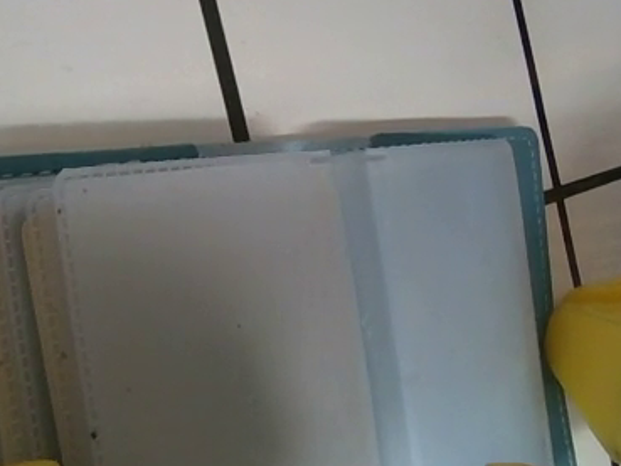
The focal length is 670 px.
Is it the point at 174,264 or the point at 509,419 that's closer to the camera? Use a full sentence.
From the camera's viewpoint, the closer of the point at 174,264 and the point at 509,419 is the point at 174,264.

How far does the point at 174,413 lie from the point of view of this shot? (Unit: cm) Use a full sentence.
The distance between the lens and the point at 174,413 is 10.1cm.

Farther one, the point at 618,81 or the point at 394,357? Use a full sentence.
Of the point at 618,81 and the point at 394,357, the more distant from the viewpoint is the point at 618,81.

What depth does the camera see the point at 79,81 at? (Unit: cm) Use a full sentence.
In camera coordinates, the point at 79,81 has a depth of 11.3cm.

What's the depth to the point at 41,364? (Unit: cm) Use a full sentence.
The camera depth at the point at 41,364 is 9.4cm.

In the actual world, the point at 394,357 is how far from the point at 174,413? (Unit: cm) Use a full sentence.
The distance from the point at 394,357 to the point at 174,413 is 4.9cm.

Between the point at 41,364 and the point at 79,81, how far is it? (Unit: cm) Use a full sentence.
distance from the point at 79,81 to the point at 41,364 is roughly 4.9cm

